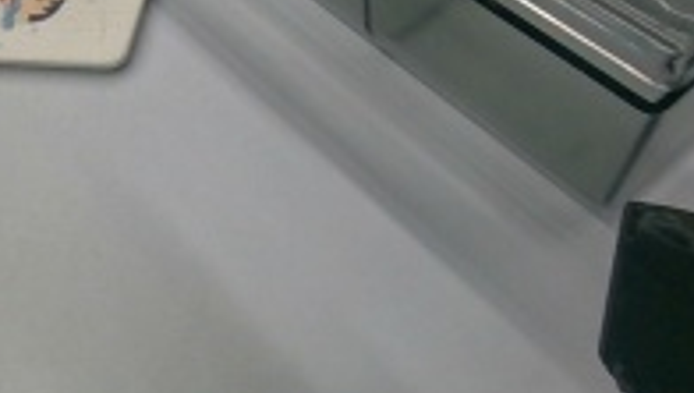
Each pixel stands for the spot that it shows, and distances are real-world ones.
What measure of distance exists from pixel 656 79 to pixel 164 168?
4.01 inches

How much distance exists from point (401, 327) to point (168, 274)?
0.164 feet

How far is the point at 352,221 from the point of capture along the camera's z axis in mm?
167

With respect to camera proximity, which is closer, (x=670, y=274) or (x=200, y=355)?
(x=670, y=274)

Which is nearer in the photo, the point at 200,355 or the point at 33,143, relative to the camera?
the point at 200,355

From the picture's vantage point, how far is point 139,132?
180 millimetres

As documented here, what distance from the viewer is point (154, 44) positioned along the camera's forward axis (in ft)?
0.631

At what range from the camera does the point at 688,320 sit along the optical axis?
8.5 cm

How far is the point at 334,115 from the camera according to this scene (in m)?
0.180

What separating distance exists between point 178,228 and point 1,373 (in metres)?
0.049

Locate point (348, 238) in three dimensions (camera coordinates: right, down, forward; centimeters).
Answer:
(0.0, 0.9, 16.5)

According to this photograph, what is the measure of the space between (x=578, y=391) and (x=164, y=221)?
0.293ft

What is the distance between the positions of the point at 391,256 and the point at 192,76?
6.7 centimetres

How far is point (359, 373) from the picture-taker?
0.152 m

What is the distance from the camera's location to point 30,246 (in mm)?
167

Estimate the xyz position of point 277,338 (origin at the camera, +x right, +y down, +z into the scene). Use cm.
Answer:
(-1.4, 2.9, 15.6)

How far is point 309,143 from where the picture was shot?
0.580 ft

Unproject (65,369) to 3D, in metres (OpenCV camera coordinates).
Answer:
(-0.059, 0.037, 0.154)

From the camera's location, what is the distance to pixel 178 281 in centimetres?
16.2

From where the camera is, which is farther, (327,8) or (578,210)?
(327,8)

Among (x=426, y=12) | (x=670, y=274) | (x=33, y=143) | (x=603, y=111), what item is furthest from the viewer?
(x=33, y=143)

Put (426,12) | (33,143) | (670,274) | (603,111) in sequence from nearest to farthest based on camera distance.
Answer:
(670,274) → (603,111) → (426,12) → (33,143)
